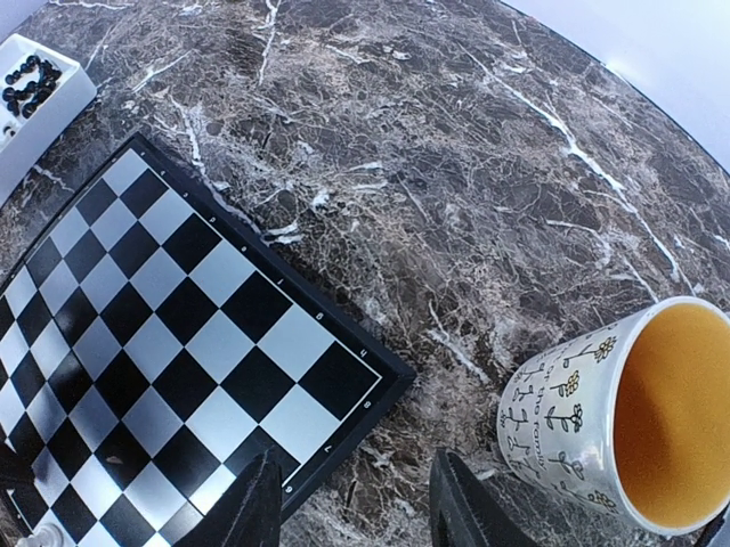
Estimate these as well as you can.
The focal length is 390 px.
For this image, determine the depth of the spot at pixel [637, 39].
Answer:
About 28.3 cm.
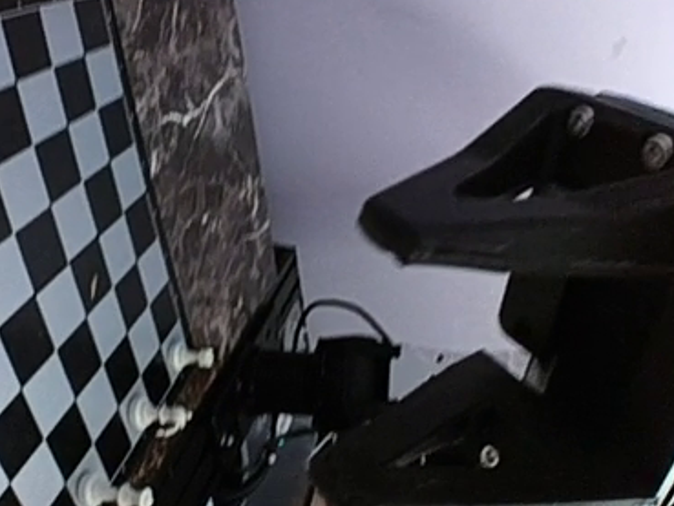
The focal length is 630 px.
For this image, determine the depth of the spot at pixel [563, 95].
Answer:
About 13.5 cm.
